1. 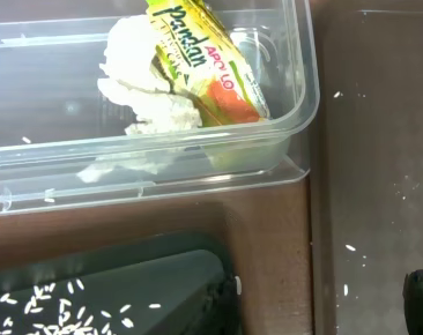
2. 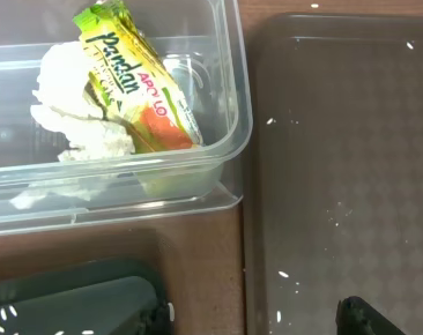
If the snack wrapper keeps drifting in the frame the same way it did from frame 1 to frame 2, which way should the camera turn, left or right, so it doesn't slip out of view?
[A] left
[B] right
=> A
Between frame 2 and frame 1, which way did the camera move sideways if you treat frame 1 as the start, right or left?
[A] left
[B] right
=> B
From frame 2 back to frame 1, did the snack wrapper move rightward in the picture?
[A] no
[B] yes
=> B
